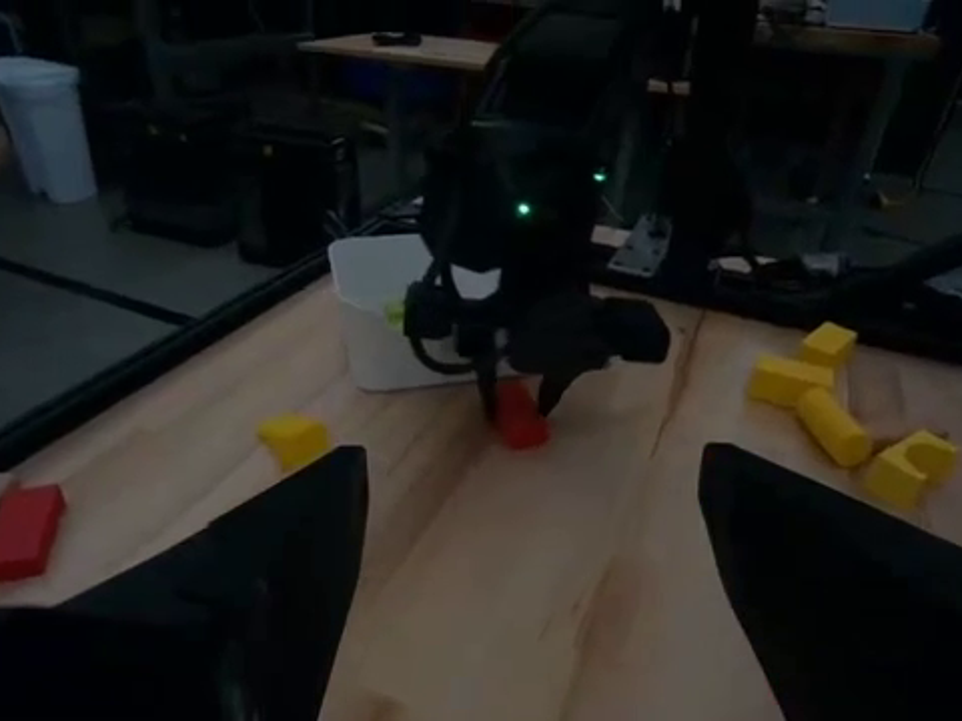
the red block at x=15, y=553 ahead of fingertips along the approach axis: 0.202 meters
up-down alignment to the red block at x=15, y=553, tool frame: down: 0.164 meters
the red block at x=15, y=553 side relative to gripper (left/right): left
